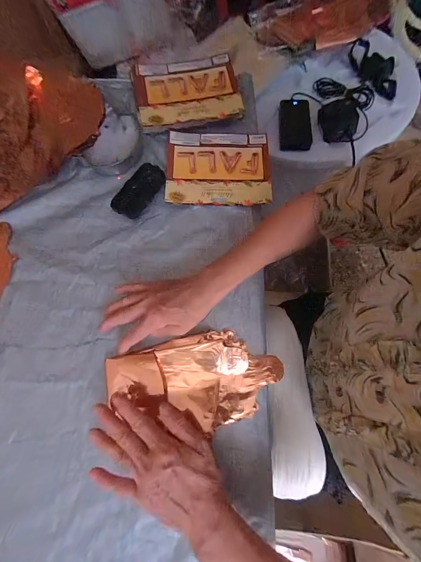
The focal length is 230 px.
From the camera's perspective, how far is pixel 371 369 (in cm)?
23.8

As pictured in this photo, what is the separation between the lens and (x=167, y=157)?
44.5 centimetres

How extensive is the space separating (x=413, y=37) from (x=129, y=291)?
169.3 centimetres

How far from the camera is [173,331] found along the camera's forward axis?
321 millimetres

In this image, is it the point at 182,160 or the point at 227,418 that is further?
the point at 182,160

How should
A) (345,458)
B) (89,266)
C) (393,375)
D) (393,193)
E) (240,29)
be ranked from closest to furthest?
1. (393,375)
2. (393,193)
3. (345,458)
4. (89,266)
5. (240,29)

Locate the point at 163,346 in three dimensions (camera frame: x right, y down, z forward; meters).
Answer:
(-0.070, 0.099, 0.348)

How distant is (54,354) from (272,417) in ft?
1.207

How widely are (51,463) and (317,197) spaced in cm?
51.4

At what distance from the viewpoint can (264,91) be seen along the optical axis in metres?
0.733

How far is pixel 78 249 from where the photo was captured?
403 mm

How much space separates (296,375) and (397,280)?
0.861 feet

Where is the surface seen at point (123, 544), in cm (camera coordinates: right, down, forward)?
(-11.0, 33.1, 28.9)

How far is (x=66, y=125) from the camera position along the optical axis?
1.465ft

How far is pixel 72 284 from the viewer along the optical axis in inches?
15.15

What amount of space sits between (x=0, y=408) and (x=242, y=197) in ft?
1.634

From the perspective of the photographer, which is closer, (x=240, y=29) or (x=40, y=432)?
(x=40, y=432)

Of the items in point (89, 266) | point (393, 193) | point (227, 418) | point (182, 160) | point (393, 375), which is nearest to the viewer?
point (393, 375)

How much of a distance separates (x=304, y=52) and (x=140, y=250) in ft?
2.407

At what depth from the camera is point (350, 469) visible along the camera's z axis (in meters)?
0.260

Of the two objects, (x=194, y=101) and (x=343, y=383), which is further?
(x=194, y=101)

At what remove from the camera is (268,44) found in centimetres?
63.6

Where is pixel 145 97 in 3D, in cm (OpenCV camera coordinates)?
(-12.7, -35.9, 45.1)
